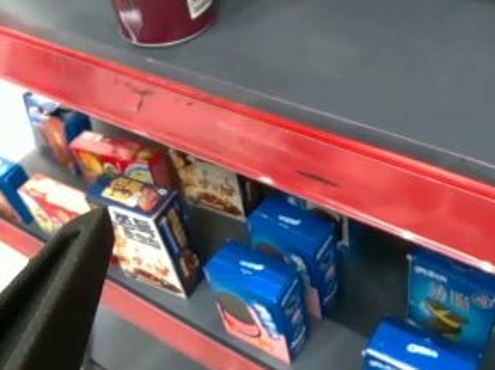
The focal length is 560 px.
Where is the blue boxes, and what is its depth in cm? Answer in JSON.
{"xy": [260, 289], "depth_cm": 58.0}
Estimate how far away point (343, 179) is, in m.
0.305
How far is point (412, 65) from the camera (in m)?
0.323
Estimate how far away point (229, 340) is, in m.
0.685
